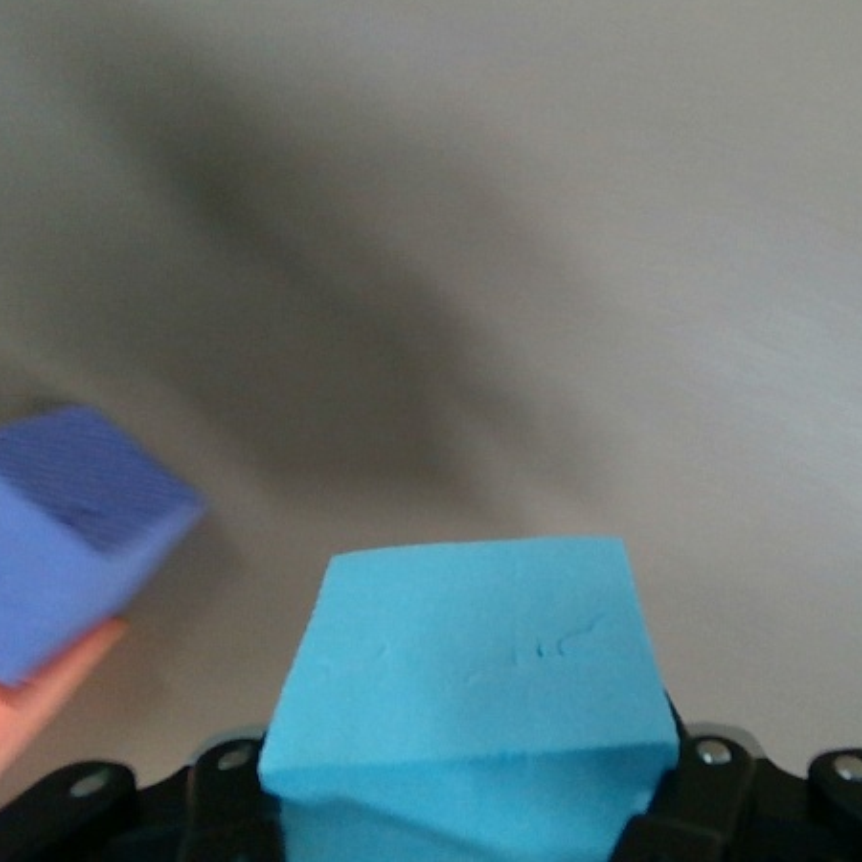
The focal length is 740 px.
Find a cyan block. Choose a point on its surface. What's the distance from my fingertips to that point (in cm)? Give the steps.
Where the fingertips would meet: at (486, 675), depth ≈ 16.4 cm
Cyan block: at (474, 709), depth ≈ 11.0 cm
Ahead = object depth - fingertip depth = 11.0 - 16.4 = -5.4 cm
Right of the fingertips ≈ 0.2 cm
Down from the fingertips ≈ -1.4 cm
Straight-line distance = √(ahead² + right² + down²) = √((-5.4)² + 0.2² + (-1.4)²) = 5.6 cm
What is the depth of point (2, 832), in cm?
9.4
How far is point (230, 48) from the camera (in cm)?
25.6
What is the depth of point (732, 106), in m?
0.248
